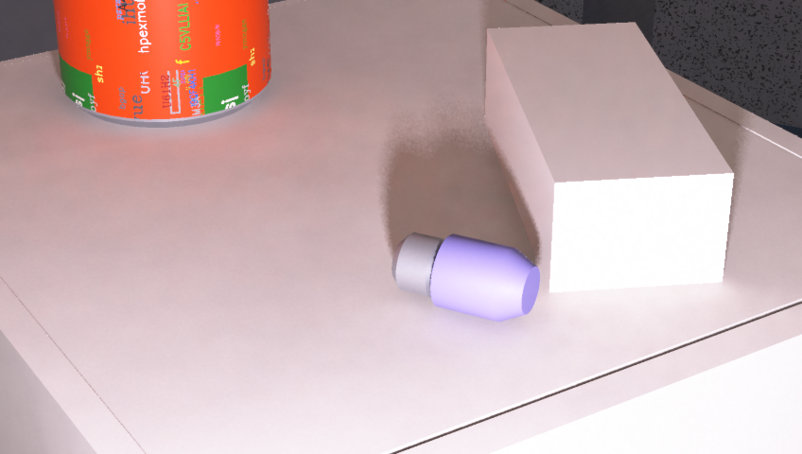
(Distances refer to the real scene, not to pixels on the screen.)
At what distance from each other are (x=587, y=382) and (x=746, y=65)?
3.83m

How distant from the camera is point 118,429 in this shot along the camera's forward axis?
1.364 feet

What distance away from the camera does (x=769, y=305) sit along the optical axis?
46.9 cm

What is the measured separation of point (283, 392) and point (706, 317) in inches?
4.74

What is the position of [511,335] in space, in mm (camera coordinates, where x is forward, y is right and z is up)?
(456, 30, -29)

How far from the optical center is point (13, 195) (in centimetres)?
52.8

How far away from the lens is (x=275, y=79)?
1.994 feet

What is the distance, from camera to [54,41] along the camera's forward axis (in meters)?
1.50

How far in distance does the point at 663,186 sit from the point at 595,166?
0.02 meters

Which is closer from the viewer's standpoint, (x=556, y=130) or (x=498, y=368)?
(x=498, y=368)

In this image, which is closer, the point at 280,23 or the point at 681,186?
the point at 681,186

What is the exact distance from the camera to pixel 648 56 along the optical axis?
0.54 meters

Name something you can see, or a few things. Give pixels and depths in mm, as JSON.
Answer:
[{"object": "plug", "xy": [467, 275], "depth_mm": 452}]

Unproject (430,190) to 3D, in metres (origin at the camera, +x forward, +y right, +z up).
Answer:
(0.531, 0.009, 0.012)

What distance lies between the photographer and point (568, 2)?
4.28 m

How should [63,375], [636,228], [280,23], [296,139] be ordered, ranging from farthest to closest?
[280,23] > [296,139] > [636,228] > [63,375]

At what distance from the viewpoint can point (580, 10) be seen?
427.8 cm

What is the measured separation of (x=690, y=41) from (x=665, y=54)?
78 mm
